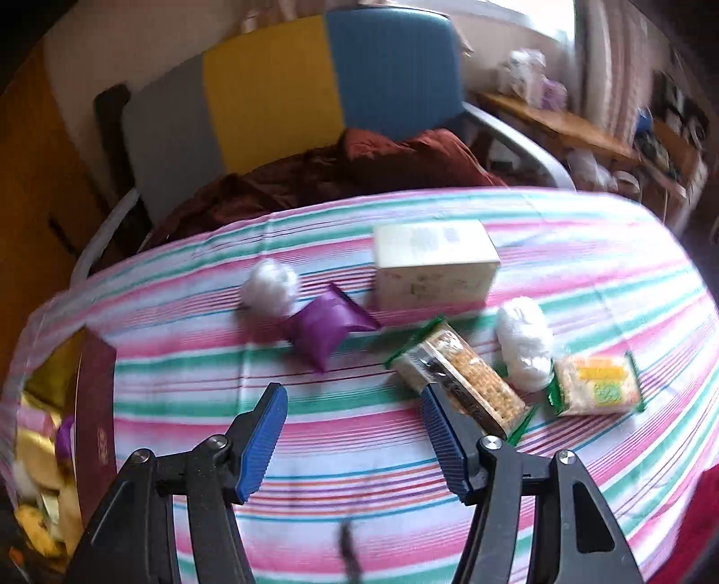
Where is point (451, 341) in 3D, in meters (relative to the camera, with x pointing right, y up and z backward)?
(0.070, -0.020, -0.187)

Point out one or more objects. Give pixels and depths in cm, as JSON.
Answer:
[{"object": "loose cracker pack", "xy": [468, 382], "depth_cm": 16.8}]

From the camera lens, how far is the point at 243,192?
51.1 centimetres

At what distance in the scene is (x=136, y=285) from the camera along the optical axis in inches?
11.95

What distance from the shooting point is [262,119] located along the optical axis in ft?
2.01

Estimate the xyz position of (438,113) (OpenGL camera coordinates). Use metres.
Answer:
(0.250, 0.587, -0.626)

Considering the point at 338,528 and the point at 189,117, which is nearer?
the point at 338,528

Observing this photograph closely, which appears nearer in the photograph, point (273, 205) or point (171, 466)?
point (171, 466)

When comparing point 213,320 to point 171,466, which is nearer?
point 171,466

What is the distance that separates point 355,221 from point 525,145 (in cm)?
49.8

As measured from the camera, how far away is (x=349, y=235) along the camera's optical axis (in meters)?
0.29

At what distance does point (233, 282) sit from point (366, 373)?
17.1 cm

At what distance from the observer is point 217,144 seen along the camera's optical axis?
64.5 centimetres

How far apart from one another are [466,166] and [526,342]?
285 mm

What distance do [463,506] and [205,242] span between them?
40.0cm

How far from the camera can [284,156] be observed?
0.70 m

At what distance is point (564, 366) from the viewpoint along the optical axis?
163mm

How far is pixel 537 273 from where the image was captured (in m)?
0.23
